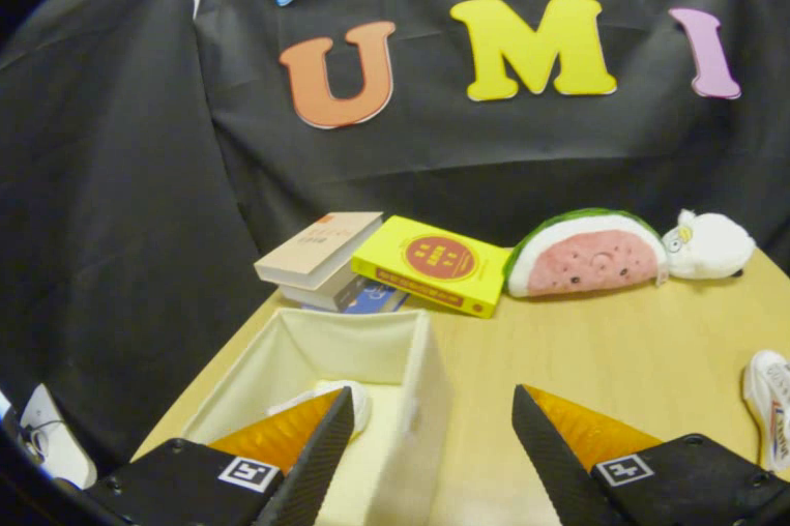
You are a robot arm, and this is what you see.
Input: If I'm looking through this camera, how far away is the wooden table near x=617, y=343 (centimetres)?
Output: Roughly 42.5 centimetres.
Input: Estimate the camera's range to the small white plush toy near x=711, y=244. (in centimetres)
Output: Its depth is about 45.4 centimetres.
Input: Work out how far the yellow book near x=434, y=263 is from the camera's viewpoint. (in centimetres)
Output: That's 57.4 centimetres.
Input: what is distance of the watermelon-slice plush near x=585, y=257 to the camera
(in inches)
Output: Around 20.0 inches.
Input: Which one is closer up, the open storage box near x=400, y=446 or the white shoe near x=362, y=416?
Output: The open storage box is in front.
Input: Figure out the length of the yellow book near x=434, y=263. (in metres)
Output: Probably 0.260 metres.
